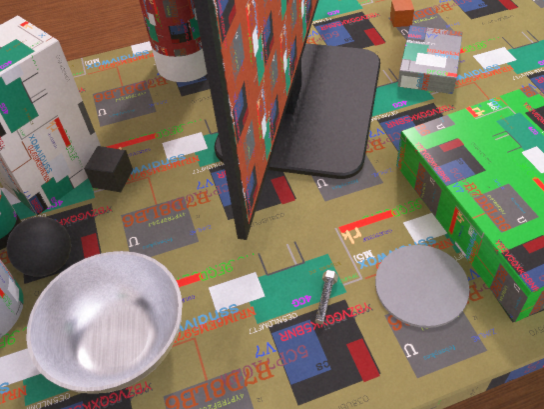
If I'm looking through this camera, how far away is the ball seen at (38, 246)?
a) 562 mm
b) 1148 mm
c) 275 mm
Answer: a
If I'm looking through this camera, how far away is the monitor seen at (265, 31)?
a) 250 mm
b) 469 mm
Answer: b
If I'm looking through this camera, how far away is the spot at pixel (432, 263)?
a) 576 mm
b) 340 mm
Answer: a
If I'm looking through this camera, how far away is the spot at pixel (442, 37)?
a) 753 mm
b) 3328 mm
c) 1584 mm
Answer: a
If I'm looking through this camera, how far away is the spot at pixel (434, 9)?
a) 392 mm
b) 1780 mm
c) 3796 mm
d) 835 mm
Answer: d
